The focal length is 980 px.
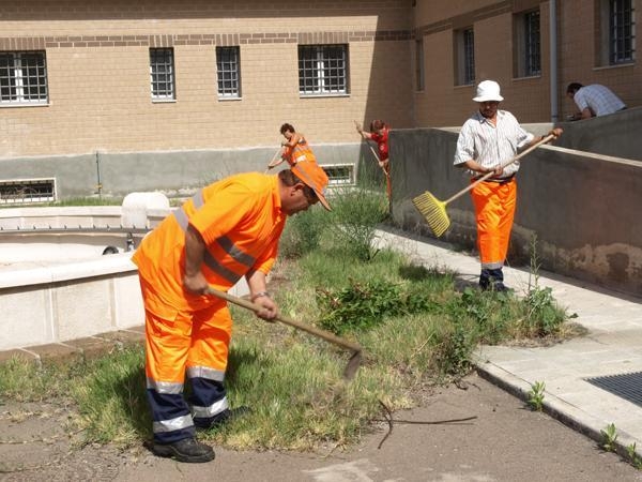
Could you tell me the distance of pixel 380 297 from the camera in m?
7.54

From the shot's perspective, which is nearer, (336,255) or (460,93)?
(336,255)

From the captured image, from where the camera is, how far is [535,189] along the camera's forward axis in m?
10.1

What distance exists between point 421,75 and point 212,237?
61.7 feet

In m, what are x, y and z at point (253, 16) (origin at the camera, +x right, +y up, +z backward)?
(-1.51, 4.98, -21.70)

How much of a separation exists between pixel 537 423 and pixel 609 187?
392 centimetres

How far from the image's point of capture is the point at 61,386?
19.9 ft

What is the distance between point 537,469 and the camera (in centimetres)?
470

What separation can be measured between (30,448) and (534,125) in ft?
31.8

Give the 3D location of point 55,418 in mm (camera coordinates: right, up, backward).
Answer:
(-1533, -1021, -5629)

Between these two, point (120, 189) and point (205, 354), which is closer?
point (205, 354)

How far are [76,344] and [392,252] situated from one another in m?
4.45

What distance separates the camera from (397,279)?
9.15 m

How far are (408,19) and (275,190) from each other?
18736 millimetres

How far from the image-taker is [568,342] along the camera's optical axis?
22.7ft

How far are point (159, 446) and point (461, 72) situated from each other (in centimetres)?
1709

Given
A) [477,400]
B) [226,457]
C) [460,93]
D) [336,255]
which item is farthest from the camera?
[460,93]

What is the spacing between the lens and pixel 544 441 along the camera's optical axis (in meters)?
5.09

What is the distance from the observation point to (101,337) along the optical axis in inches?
272

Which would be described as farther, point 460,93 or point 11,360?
point 460,93

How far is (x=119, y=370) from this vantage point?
19.3ft

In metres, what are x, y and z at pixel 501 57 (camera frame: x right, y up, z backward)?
(3.45, 3.51, -18.67)

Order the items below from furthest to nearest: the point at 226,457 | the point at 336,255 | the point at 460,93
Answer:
the point at 460,93 > the point at 336,255 > the point at 226,457
